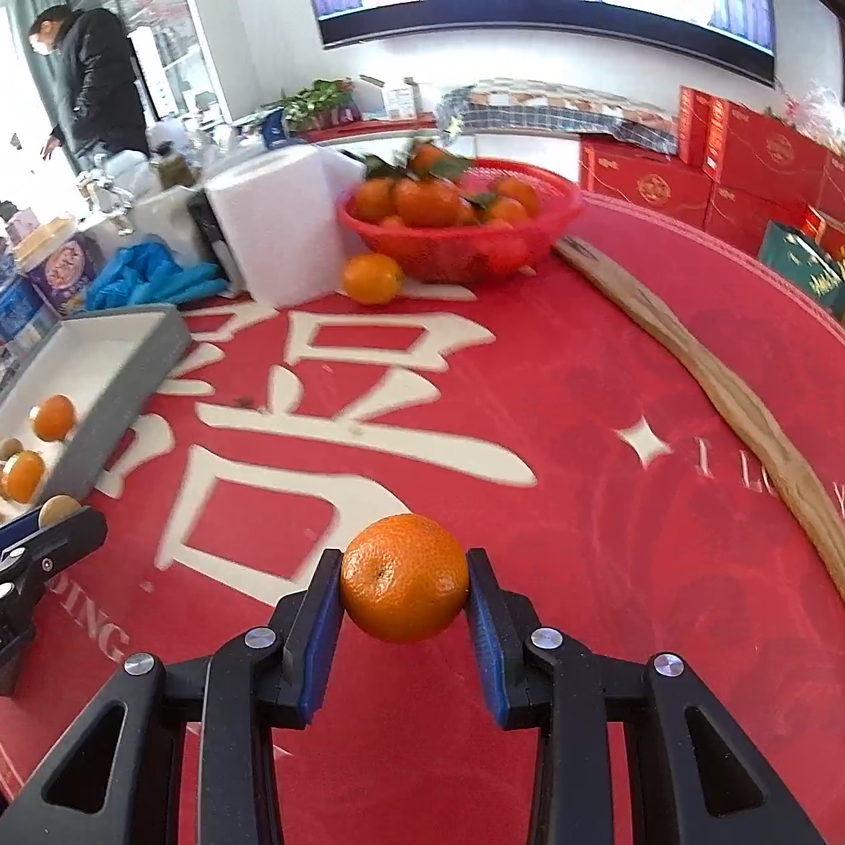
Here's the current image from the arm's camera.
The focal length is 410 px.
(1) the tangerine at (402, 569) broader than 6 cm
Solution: nope
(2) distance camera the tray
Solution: about 27.8 cm
